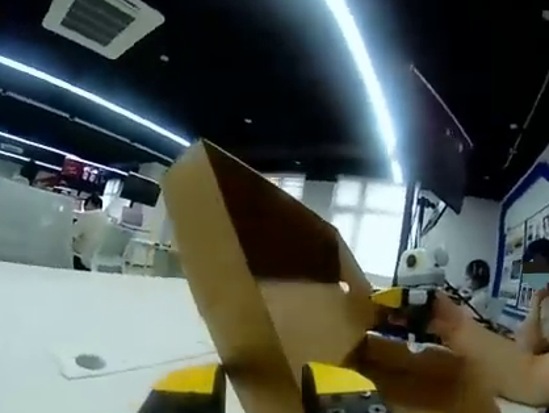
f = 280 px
* **additional distance point 474,288 beyond point 49,228:** 1.00 meters
* **sensor-to-point 385,272 distance:** 4.09 meters
* **far object point 426,368 vs point 397,49:** point 397,49
